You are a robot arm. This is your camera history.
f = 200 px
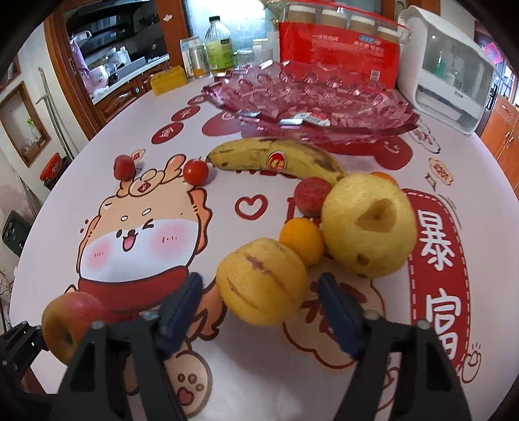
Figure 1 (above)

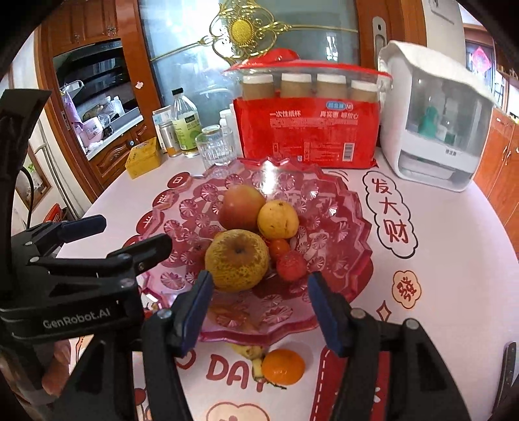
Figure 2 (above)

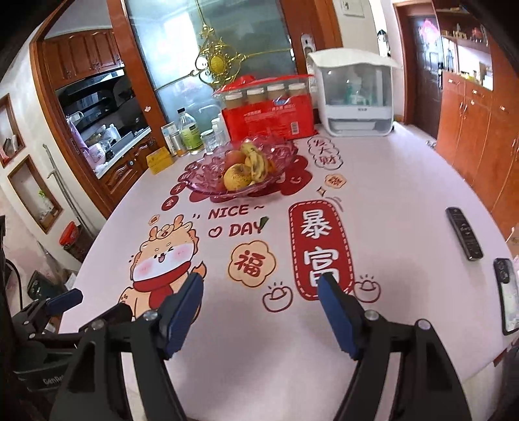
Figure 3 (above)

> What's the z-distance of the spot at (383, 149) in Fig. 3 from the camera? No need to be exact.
roughly 19 inches
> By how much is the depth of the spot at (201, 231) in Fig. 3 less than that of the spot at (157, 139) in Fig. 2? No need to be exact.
7 inches
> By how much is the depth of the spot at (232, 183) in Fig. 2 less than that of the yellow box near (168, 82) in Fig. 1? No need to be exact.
4 inches
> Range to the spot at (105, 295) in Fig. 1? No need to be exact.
roughly 5 inches
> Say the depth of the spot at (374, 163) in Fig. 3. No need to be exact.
roughly 17 inches
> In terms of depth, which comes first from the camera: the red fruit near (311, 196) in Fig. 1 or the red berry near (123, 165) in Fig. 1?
the red fruit
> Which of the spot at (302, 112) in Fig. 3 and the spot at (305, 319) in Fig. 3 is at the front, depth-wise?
the spot at (305, 319) in Fig. 3
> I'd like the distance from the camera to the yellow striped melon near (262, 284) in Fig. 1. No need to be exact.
roughly 4 inches
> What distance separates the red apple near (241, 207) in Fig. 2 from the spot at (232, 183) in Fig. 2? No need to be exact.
roughly 3 inches
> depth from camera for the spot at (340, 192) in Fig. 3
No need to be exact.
roughly 16 inches
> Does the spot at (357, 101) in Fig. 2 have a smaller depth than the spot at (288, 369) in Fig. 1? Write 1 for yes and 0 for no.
0
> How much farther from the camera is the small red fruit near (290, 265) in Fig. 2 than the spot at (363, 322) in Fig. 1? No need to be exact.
6 inches
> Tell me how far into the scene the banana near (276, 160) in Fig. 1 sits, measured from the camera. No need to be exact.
roughly 7 inches
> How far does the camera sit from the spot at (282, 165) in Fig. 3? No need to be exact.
roughly 18 inches
